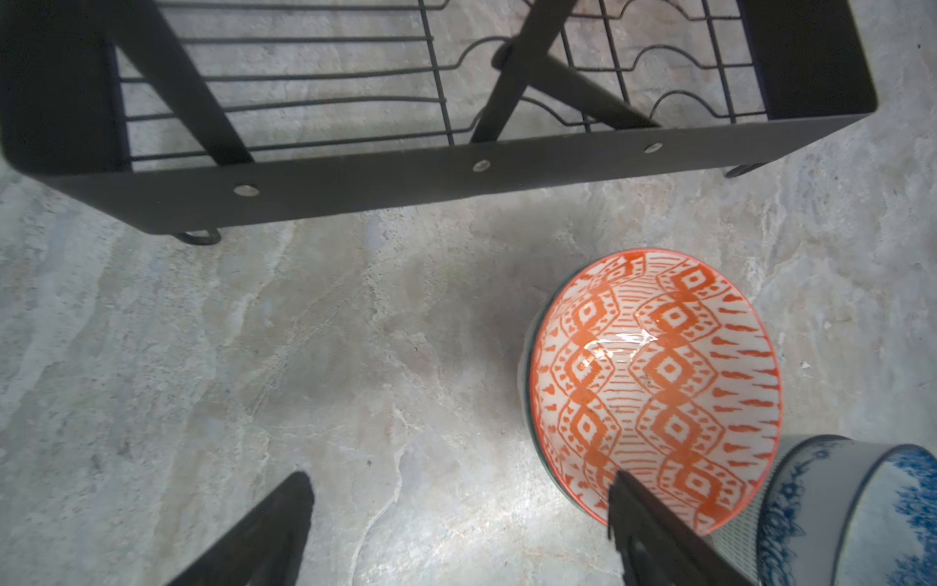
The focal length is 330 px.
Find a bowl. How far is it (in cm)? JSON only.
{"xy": [649, 381], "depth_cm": 18.7}
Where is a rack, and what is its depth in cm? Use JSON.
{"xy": [415, 133], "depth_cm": 20.0}
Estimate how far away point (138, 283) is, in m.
0.158
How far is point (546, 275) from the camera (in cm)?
21.2
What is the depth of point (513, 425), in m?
0.195
